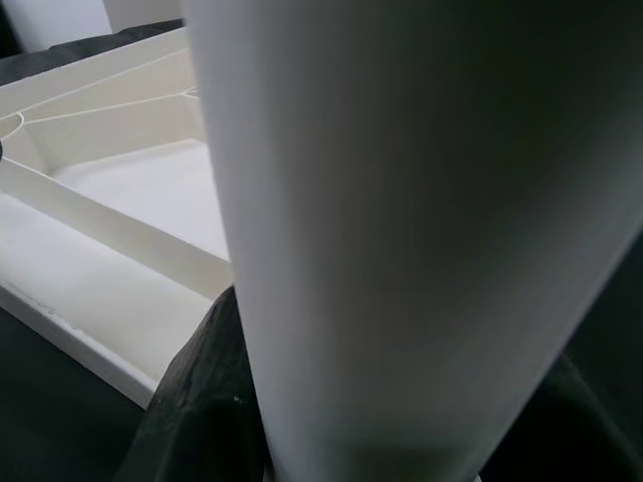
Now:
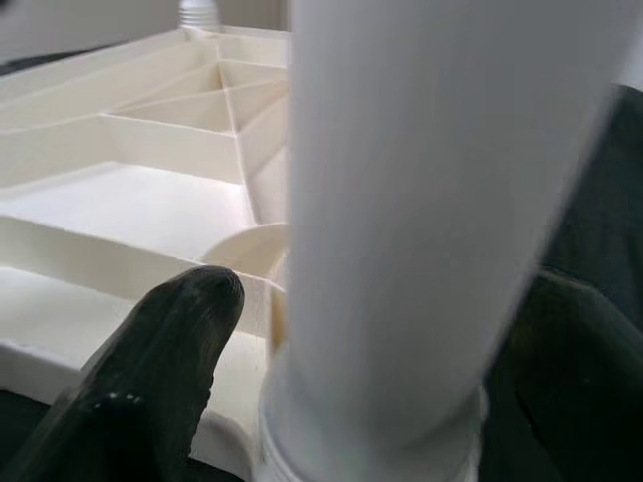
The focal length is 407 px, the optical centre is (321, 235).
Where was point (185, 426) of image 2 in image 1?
on the gripper
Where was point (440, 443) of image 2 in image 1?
out of view
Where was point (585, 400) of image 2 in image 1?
out of view
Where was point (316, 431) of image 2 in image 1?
out of view
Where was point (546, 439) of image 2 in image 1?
on the gripper
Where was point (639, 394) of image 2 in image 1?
out of view
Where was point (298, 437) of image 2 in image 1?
out of view
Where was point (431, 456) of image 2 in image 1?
out of view
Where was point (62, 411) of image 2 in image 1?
on the gripper
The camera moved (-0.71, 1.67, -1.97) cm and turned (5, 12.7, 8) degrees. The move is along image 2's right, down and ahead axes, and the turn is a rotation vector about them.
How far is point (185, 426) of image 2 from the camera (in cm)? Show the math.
Same point in image 1: it moves with the camera, so can't triangulate
Depth ≈ 6.4 cm
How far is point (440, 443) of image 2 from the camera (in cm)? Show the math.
Same point in image 1: out of view, so can't triangulate
Depth ≈ 7.1 cm
